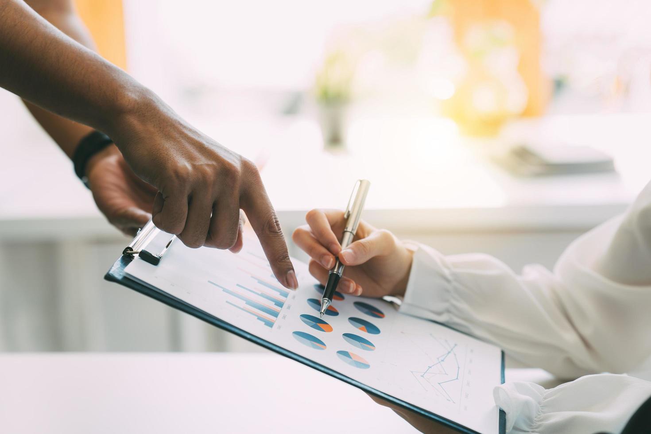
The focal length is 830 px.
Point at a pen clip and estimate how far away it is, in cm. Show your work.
Location: (351, 199)
Edge pixels: (344, 218), (358, 180)
Apparent span = sqrt((358 - 344)^2 + (218 - 180)^2) = 40 px
Actual span: about 4.0 cm
Depth = focal length * actual span / apparent span = 830 * 4.0 / 40 = 83.0 cm
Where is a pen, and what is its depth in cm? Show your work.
Location: (346, 238)
Edge pixels: (321, 315), (364, 180)
Apparent span = sqrt((364 - 321)^2 + (315 - 180)^2) = 142 px
Actual span: about 13.4 cm
Depth = focal length * actual span / apparent span = 830 * 13.4 / 142 = 78.3 cm
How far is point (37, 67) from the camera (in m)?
0.619
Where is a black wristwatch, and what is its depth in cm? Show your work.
Location: (88, 152)
Edge pixels: (77, 176), (99, 132)
Apparent span = sqrt((99 - 77)^2 + (176 - 132)^2) = 49 px
Actual span: about 5.5 cm
Depth = focal length * actual span / apparent span = 830 * 5.5 / 49 = 93.2 cm
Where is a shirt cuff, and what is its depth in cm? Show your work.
Location: (428, 286)
Edge pixels: (426, 246), (428, 319)
Apparent span = sqrt((428 - 426)^2 + (319 - 246)^2) = 73 px
Actual span: about 6.9 cm
Depth = focal length * actual span / apparent span = 830 * 6.9 / 73 = 78.5 cm
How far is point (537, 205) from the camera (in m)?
1.184
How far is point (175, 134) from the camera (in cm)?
63.8
